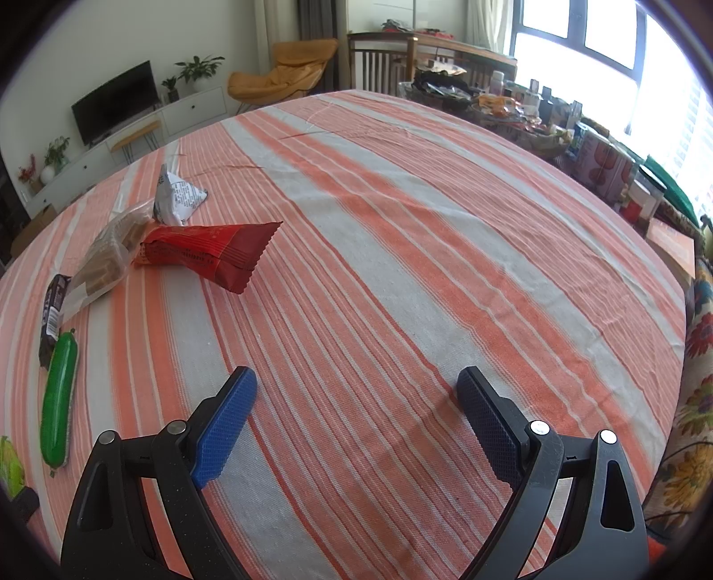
Q1. Estimate the camera's range to the point at <482, 472>. Roughly is fine. Answer in a sentence.
A1. It's about 3 inches away.

Q2. please estimate depth for the point at <381, 300>
Roughly is fine. Tell me briefly.
A2. 6 inches, roughly.

Q3. What distance is there between the point at <198, 238> and the point at <452, 261>? Roughly is fine. Tell me briefly.
A3. Close to 6 inches.

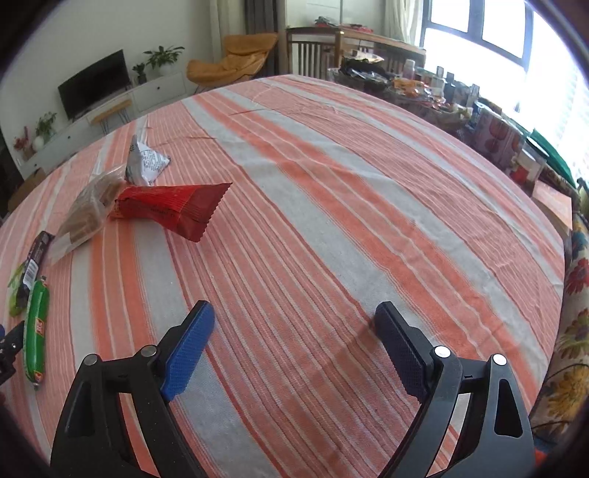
Q4. Estimate the camera's range to the point at <409, 183>. Roughly is fine. Answer in a sentence.
A4. It's about 7 inches away.

Q5. please estimate depth for the point at <429, 79>
Roughly is fine. Tell me briefly.
A5. 21 inches, roughly.

Q6. What distance is there between the point at <409, 183> and the point at <218, 192>? Roughly is fine. Tell me briefly.
A6. Close to 6 inches.

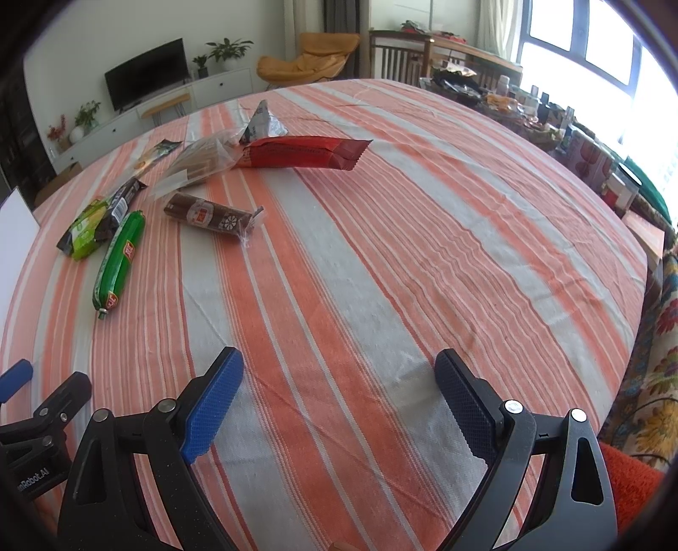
Q7. Estimate the camera's range to the point at <474, 396>. Roughly is fine. Answer in a sentence.
A7. It's about 3 inches away.

Q8. please estimate depth for the point at <205, 76>
Roughly is fine. Tell me briefly.
A8. 67 inches, roughly.

Q9. What distance is there between the point at <514, 120> and the point at <207, 348>? Roughly is fine. Tell me briefly.
A9. Close to 28 inches.

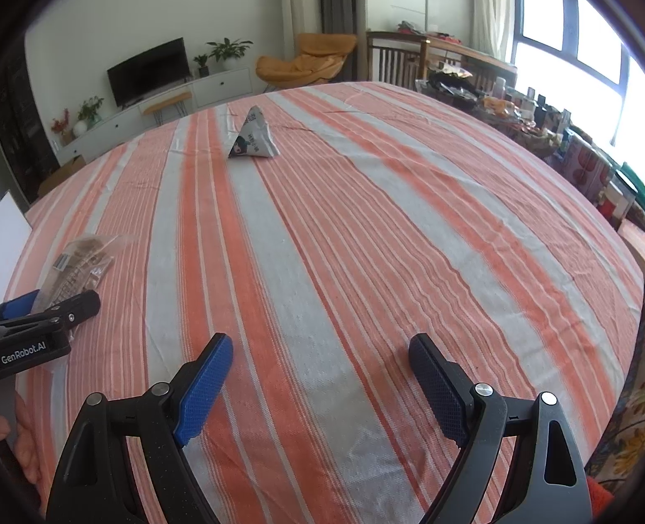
Q10. Estimate the camera's range to the point at <467, 238>. Roughly is fine. Answer in a sentence.
A10. It's about 6 inches away.

Q11. please estimate depth for the point at <402, 224>
Roughly is fine. Tell me briefly.
A11. 7 inches, roughly.

Q12. What distance is there between the point at <195, 384> and the point at <402, 224>? Roughly is fine. Tell me briefly.
A12. Close to 6 inches.

